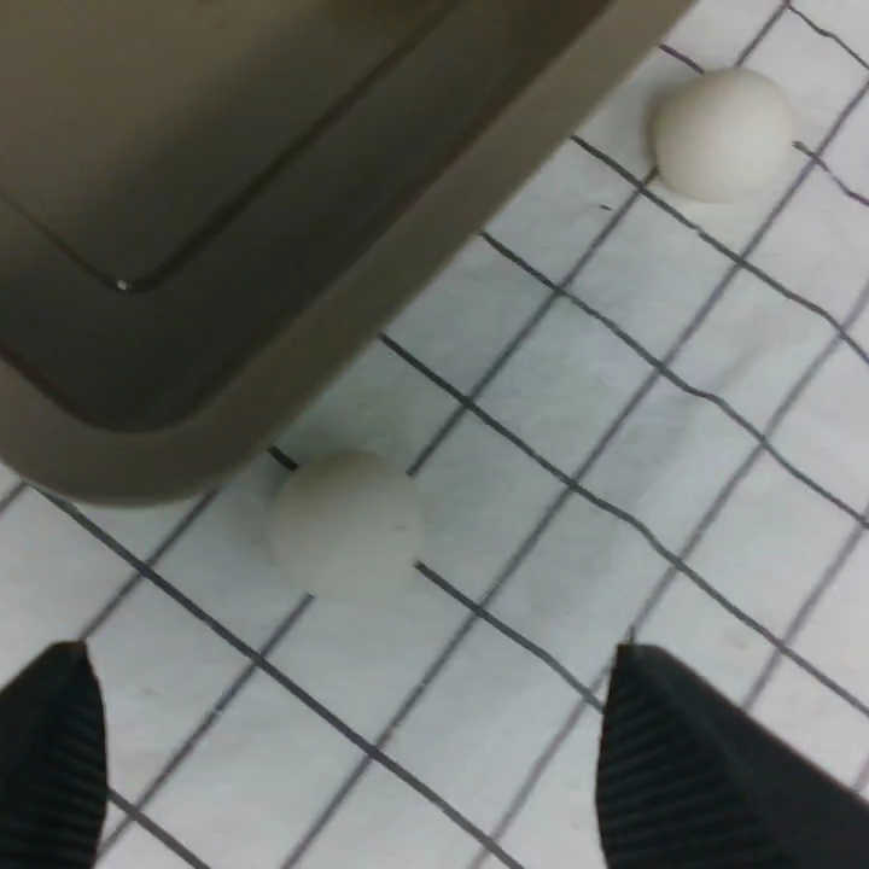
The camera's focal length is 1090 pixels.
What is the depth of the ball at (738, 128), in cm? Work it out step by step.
Actual size ≈ 4.2 cm
Opposite edges: (659, 168), (787, 104)
Size in the image = √((787 - 659)² + (168 - 104)²) = 143 px
Distance = focal length · actual size / size in the image = 1090 · 4.2 / 143 = 32.0 cm
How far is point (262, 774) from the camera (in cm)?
27.0
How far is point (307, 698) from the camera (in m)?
0.278
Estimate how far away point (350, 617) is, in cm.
28.7
